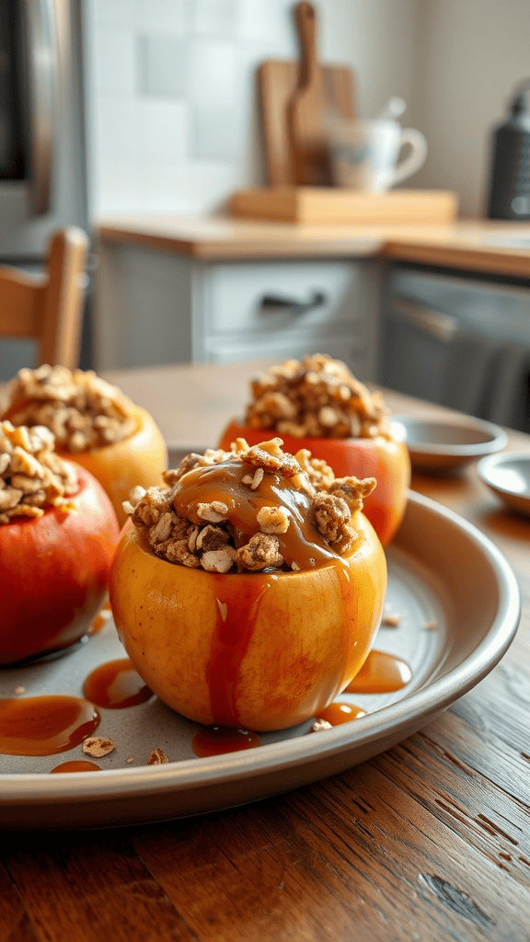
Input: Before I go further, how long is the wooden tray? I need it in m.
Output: 0.31
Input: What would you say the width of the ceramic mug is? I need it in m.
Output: 0.13
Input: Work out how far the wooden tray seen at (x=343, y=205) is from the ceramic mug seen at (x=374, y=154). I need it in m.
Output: 0.10
